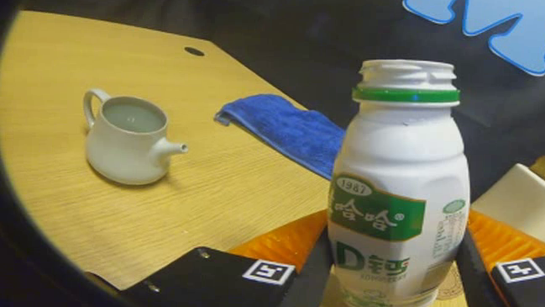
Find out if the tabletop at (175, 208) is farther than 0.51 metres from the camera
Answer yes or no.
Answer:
No
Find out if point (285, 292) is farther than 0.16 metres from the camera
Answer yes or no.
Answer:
No
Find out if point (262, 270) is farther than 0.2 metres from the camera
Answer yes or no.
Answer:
No
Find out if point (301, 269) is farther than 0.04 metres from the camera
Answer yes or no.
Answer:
Yes
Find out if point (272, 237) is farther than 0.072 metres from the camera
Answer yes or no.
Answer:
Yes
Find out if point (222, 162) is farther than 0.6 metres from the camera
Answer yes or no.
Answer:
No
